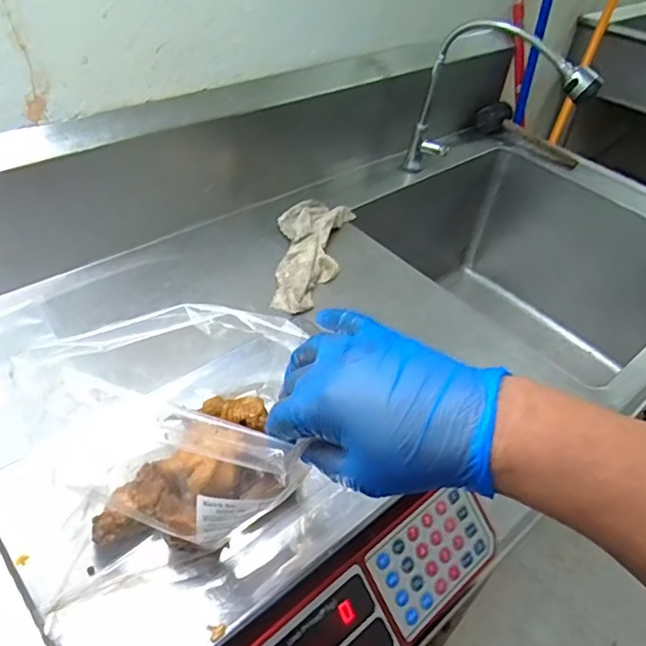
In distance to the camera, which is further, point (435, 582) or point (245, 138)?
point (245, 138)

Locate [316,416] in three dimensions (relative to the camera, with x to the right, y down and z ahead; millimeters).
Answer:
(-4, 51, 315)

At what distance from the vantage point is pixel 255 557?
18.91 inches

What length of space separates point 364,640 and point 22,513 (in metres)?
0.29

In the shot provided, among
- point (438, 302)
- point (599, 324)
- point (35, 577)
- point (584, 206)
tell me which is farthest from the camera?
point (599, 324)

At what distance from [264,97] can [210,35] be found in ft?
0.48

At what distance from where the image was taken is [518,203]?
54.74 inches

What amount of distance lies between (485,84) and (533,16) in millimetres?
164

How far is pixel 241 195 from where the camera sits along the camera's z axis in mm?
998

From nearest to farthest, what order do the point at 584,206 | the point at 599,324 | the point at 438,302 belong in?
1. the point at 438,302
2. the point at 584,206
3. the point at 599,324

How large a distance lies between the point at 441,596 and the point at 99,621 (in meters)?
0.28

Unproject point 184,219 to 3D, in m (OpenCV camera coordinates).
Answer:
(-0.222, -0.165, 0.925)

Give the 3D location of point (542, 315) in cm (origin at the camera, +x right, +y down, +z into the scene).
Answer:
(55.8, -2.0, 146.2)

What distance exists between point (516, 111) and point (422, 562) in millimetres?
1199

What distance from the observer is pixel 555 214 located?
52.24 inches

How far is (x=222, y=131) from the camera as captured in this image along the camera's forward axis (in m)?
0.92

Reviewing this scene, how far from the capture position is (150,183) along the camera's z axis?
2.847 feet

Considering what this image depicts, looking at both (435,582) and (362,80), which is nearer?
(435,582)

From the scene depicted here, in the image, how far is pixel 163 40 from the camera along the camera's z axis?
30.94 inches

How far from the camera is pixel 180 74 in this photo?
0.83 m

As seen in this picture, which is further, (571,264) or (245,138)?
(571,264)

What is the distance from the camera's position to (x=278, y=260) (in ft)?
3.02

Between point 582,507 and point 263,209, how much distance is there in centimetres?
81.6
